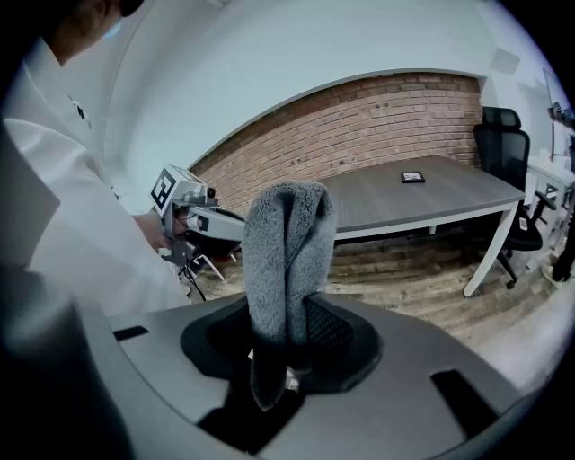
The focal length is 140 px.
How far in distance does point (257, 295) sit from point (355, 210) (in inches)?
23.38

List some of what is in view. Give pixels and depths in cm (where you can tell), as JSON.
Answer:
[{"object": "brick wall", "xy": [359, 125], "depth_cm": 83.8}, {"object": "folded grey cloth", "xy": [282, 242]}, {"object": "black office chair", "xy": [512, 179]}]

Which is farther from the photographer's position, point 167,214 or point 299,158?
point 299,158

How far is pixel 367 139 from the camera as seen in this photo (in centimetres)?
87.1

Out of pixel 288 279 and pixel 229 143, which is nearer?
pixel 288 279

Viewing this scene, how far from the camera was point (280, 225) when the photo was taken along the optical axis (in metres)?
0.075

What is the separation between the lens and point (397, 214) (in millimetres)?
422

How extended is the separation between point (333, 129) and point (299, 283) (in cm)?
123.5

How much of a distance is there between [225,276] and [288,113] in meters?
1.985

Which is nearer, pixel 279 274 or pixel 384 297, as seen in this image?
pixel 279 274

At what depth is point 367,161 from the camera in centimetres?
95.6

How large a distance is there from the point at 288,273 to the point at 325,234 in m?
0.034

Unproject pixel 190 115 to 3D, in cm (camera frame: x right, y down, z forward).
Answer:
(-109.7, -128.3, 110.2)

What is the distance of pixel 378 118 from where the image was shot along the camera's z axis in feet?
2.473

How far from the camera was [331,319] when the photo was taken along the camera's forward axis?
0.209 feet

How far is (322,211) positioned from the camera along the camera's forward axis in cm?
8.5

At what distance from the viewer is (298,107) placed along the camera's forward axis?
0.915 m

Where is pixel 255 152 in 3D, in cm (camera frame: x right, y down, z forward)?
(-30.0, -74.7, 124.4)
